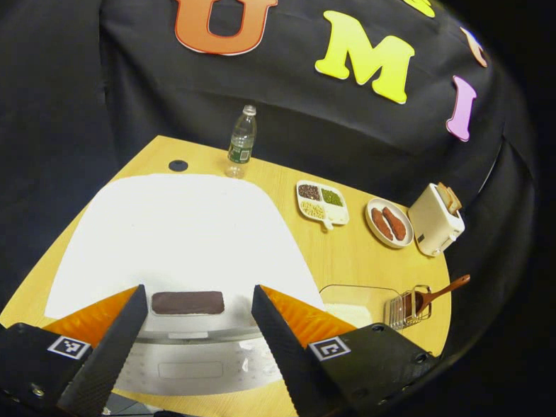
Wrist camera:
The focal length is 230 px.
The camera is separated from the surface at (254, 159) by 71.9 cm.
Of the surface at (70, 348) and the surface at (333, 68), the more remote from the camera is the surface at (333, 68).
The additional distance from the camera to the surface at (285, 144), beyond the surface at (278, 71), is 17.5 cm.
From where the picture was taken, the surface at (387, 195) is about 92.7 cm away.
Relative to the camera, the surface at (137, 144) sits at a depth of 73.2 cm.
